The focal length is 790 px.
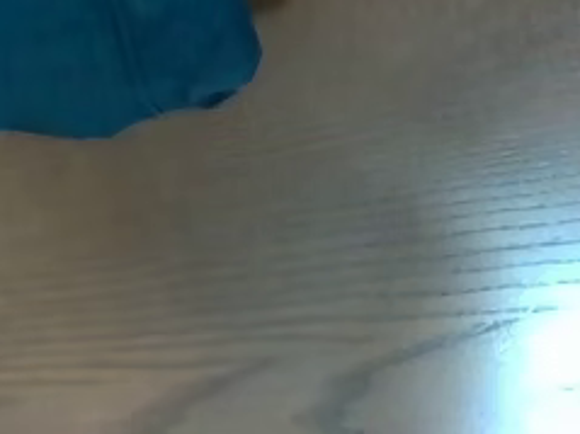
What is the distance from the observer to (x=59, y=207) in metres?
0.35

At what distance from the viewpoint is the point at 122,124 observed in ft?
0.83

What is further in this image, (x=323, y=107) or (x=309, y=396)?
(x=309, y=396)

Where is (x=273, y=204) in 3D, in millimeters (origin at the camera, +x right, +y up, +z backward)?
(-6, 5, -326)

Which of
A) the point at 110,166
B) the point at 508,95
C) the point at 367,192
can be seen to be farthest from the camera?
the point at 110,166

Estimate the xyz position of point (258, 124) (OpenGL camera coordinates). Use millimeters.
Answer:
(-12, 36, -317)

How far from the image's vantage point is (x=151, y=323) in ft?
1.19

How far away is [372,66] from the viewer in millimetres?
297

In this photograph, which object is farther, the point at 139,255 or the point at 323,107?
the point at 139,255

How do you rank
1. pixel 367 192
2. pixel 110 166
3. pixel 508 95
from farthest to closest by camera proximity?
pixel 110 166, pixel 367 192, pixel 508 95

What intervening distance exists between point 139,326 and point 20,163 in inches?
3.44

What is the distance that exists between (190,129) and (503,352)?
0.516ft

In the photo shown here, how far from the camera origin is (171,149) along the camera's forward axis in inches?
13.02

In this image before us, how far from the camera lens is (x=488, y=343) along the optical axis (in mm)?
319

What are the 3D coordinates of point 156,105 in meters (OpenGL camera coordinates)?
(-0.040, 0.034, -0.250)

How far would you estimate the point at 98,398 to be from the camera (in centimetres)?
38.3

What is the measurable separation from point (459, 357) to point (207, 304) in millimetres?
111

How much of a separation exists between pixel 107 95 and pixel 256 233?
4.17 inches

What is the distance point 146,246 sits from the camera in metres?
0.35

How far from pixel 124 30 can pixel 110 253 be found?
5.52 inches

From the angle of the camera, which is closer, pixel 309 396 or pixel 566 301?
pixel 566 301

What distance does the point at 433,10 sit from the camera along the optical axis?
28.4 cm
